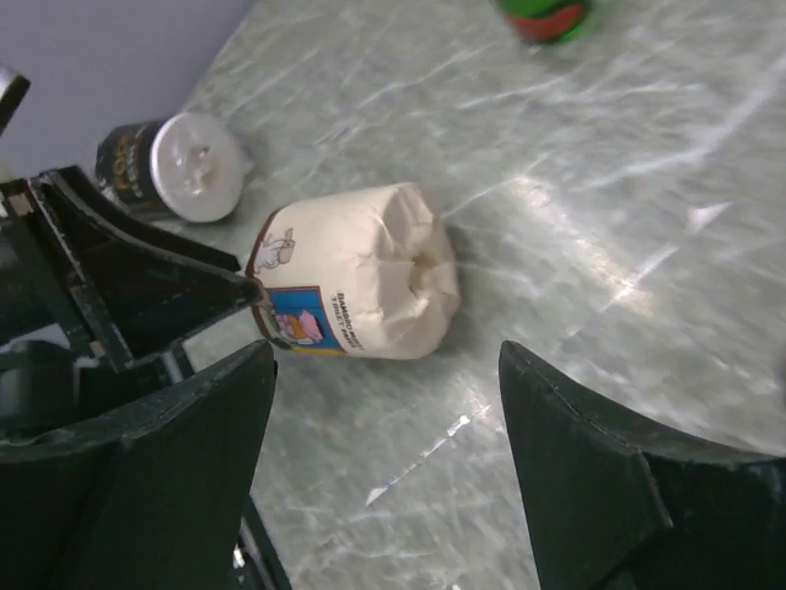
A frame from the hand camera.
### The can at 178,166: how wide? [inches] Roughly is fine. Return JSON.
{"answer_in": 3}

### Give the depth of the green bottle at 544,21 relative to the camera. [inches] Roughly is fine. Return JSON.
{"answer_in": 13}

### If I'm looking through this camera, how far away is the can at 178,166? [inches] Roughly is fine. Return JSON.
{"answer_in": 17}

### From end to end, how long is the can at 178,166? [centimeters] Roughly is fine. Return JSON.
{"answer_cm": 14}

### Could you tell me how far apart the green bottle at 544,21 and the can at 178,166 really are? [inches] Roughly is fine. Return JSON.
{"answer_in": 13}

